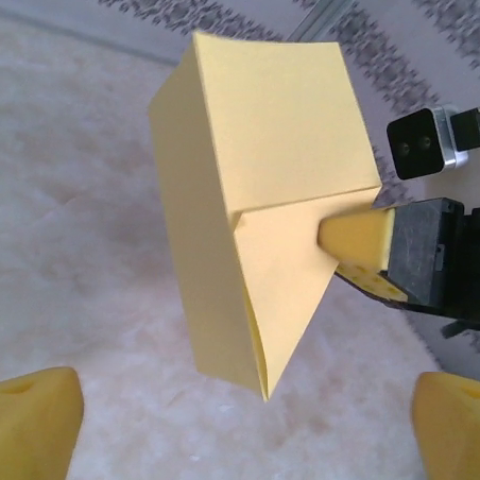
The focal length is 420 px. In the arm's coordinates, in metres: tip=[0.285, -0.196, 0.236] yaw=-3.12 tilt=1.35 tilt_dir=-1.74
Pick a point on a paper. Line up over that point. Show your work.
Paper: pixel (263, 153)
Spot straight below the gripper: below the picture
Error right in the picture: about 0.024 m
Error up in the picture: about 0.149 m
Picture right, in the arm's axes = (cos(yaw), sin(yaw)) = (cos(-3.12), sin(-3.12)) = (-1.000, -0.022)
Picture up, in the arm's axes = (-sin(yaw), cos(yaw)) = (0.022, -1.000)
Move = error right * picture right + error up * picture up = 0.024 * (-1.000, -0.022) + 0.149 * (0.022, -1.000) = (-0.021, -0.150) m
New position = tip + move = (0.285, -0.196) + (-0.021, -0.150) = (0.264, -0.346) m
Distance to move = sqrt((-0.021)^2 + (-0.150)^2) = 0.151 m
Lined up before moving (within 0.02 m)? 0.151 >= 0.02, so no
